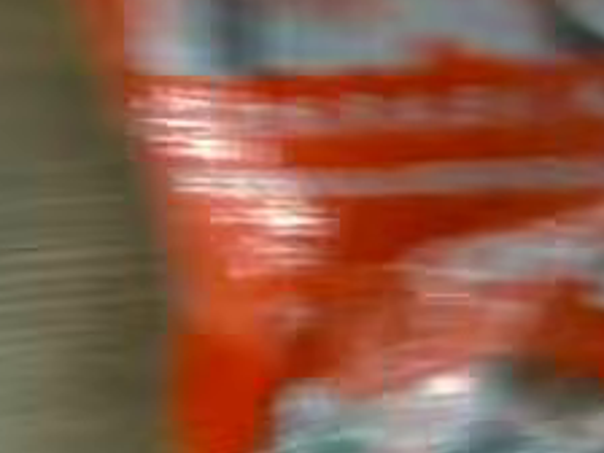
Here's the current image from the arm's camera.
(1) The spot at (246, 74) closer than the spot at (152, 416)?
(a) Yes (b) No
Solution: (a)
(2) 5 cm — is the spot at (44, 4) closer than that to the camera?
(a) Yes (b) No
Solution: (b)
(3) How distant is the spot at (489, 133) from the spot at (365, 346)?
(a) 1.8 cm (b) 3.1 cm
Solution: (b)
(4) Distance of the spot at (265, 351) from the lens?
(a) 6.5 cm (b) 20.6 cm (c) 3.7 cm (d) 11.6 cm
Solution: (d)
(5) The spot at (543, 448) from the spot at (246, 74), distance?
(a) 6.4 cm (b) 17.1 cm (c) 3.9 cm (d) 10.5 cm
Solution: (a)
(6) Tell me how far it is between the spot at (44, 4) and the spot at (152, 416).
(a) 26.3 cm (b) 6.2 cm (c) 12.8 cm
Solution: (b)
(7) Depth estimate for the spot at (543, 448), please.
(a) 57.5 cm (b) 34.2 cm (c) 12.1 cm (d) 20.3 cm
Solution: (c)
(8) Looking at this photo, what's the depth of the spot at (489, 133)?
(a) 3.4 cm (b) 6.0 cm (c) 10.7 cm (d) 1.9 cm
Solution: (c)
